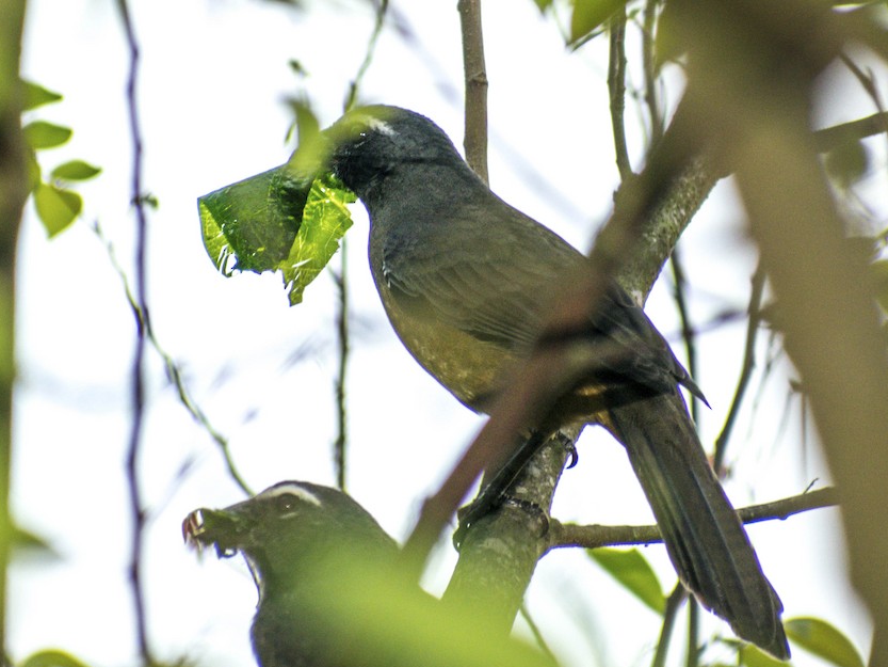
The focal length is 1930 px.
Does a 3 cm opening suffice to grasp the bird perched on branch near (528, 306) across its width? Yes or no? no
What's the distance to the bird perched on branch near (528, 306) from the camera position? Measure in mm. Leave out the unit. 627
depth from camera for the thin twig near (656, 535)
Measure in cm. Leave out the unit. 59.1
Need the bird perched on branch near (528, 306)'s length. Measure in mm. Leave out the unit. 229
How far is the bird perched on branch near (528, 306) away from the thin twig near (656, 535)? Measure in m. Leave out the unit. 0.088
